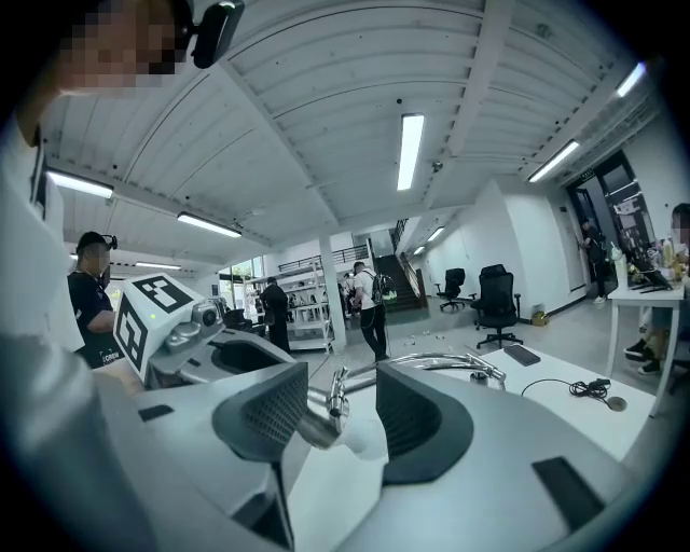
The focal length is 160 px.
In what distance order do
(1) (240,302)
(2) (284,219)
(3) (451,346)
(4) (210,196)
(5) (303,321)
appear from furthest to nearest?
(1) (240,302), (5) (303,321), (2) (284,219), (3) (451,346), (4) (210,196)

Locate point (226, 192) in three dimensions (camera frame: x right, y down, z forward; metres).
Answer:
(-1.714, -1.323, 1.958)

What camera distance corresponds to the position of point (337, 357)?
110.22 inches

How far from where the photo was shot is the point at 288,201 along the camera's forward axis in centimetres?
255.1

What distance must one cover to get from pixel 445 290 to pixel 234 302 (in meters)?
6.049

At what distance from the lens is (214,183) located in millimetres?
1707

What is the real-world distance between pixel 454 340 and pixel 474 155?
10.144ft

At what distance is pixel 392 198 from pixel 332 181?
144.5cm

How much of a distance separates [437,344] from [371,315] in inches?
53.33

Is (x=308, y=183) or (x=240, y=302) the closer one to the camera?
(x=308, y=183)

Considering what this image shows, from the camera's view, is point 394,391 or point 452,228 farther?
point 452,228

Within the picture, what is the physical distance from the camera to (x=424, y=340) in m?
2.822

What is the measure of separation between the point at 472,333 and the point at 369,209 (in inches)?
126.85

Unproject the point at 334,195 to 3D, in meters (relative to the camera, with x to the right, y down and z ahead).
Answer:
(-0.130, -1.502, 2.670)

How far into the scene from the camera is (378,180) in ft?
7.929

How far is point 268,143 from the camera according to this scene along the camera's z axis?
1412mm

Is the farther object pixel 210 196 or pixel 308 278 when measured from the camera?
pixel 308 278

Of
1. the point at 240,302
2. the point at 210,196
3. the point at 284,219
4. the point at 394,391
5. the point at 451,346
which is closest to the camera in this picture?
the point at 394,391

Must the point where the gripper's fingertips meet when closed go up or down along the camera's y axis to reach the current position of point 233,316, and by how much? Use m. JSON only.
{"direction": "down", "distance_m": 0.303}

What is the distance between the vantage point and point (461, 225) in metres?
3.604

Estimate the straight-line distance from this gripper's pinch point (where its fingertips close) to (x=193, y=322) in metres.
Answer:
0.159

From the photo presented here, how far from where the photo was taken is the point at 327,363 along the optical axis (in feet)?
8.566

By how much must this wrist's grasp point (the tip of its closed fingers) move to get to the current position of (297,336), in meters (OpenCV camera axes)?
(-1.122, 1.347, 3.790)

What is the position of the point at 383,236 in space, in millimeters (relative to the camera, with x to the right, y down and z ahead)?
(1090, -1179, 4169)

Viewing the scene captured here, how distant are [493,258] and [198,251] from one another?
6.865 meters

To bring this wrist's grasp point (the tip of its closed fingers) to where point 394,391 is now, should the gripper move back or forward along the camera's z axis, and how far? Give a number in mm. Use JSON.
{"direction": "back", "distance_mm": 30}

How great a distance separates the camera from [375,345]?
235.9 centimetres
